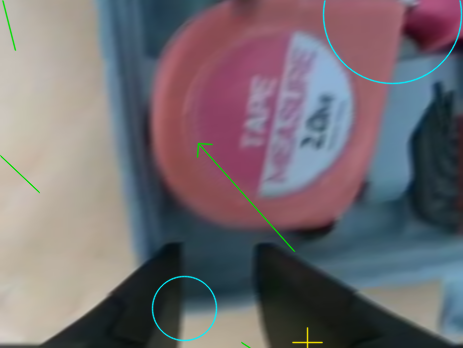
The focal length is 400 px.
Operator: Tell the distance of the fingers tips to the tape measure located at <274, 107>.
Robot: Approx. 4.2 centimetres
